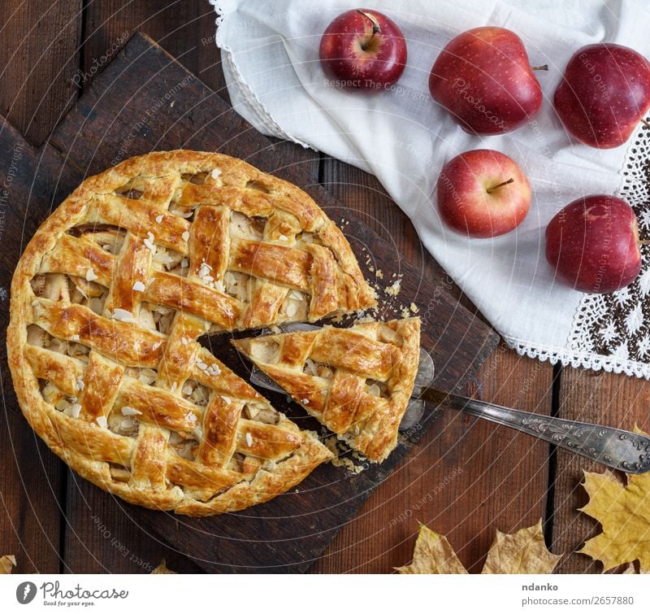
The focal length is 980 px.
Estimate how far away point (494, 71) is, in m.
0.684
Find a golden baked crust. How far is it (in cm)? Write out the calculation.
Position in the image: (153, 320)
Opposite edges: (127, 498), (215, 154)
Apparent size = √((215 − 127)² + (498 − 154)²) = 355 px
Physical size ≈ 24.0 cm
Depth = focal length × physical size ÷ apparent size = 980 × 24.0 ÷ 355 = 66.3 cm
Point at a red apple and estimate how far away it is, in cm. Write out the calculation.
Position in the image: (486, 81)
Opposite edges: (445, 46), (529, 119)
Apparent size = √((529 − 445)² + (119 − 46)²) = 111 px
Physical size ≈ 7.8 cm
Depth = focal length × physical size ÷ apparent size = 980 × 7.8 ÷ 111 = 68.9 cm
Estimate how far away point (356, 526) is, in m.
0.725
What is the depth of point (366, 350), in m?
0.664
